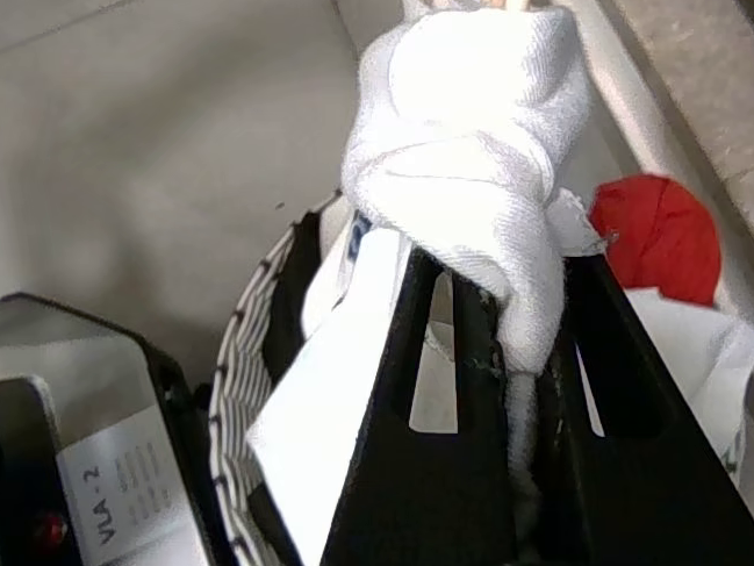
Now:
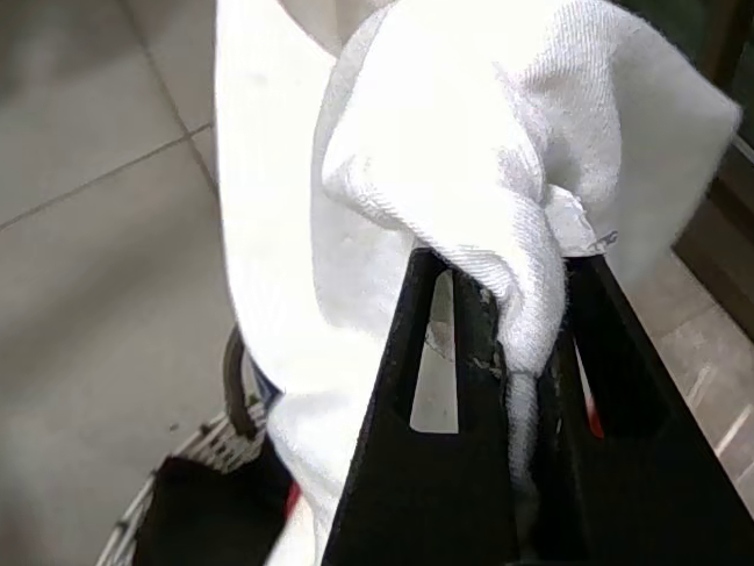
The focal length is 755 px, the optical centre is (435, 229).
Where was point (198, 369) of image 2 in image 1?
[306, 154]
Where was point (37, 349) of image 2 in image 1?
[158, 121]
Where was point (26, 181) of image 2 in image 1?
out of view
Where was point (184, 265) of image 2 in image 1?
[297, 57]
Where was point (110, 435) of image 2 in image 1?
[225, 205]
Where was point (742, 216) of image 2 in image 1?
out of view
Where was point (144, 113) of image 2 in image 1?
out of view
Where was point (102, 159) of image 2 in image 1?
out of view
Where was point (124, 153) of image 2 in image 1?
out of view
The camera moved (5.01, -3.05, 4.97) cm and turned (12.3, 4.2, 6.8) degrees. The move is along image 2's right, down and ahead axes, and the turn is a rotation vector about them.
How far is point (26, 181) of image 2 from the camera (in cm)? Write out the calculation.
In image 1: out of view, so can't triangulate
Estimated depth ≈ 108.4 cm
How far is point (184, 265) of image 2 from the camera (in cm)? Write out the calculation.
In image 1: (297, 57)
Lens distortion: small
With the camera's turn undone = (297, 57) rotated by (-12.3, -4.2, -6.8) degrees = (233, 241)
Disparity in x = 233 - 184 = 49 px
Pixels from centre = 233 - 435 = -202 px
Depth = (focal length * move right - pixels from centre * move ahead) / disparity = (755 * 5.01 - (-202) * 4.97) / 49 = (3782.55 - (-1003.94)) / 49 = 4786.49 / 49 = 97.7 cm
